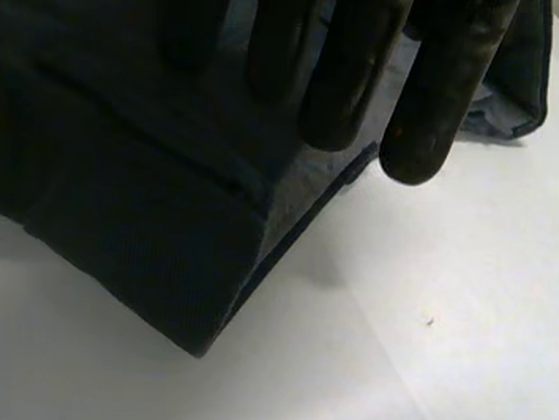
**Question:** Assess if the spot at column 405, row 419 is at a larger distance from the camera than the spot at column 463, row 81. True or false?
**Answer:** True.

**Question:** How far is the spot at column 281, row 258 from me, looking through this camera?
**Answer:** 154 mm.

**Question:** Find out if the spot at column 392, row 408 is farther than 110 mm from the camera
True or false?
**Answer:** True.

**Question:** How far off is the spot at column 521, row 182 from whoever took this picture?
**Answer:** 277 mm.

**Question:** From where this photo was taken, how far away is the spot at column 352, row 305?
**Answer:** 159 mm.

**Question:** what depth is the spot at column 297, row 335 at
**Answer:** 140 mm.

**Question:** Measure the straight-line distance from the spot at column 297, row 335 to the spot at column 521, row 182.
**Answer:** 173 mm.

